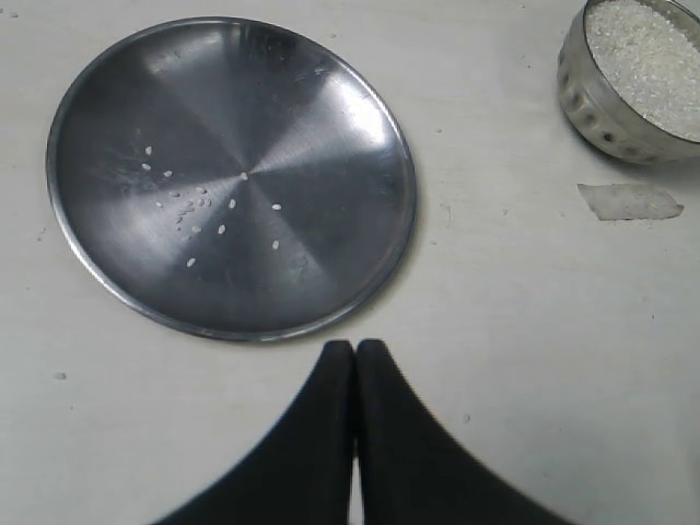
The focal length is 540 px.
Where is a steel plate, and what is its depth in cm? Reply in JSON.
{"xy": [232, 175], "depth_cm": 30.7}
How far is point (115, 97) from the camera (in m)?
0.297
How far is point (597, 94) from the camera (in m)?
0.351
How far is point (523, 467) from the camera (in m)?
0.290
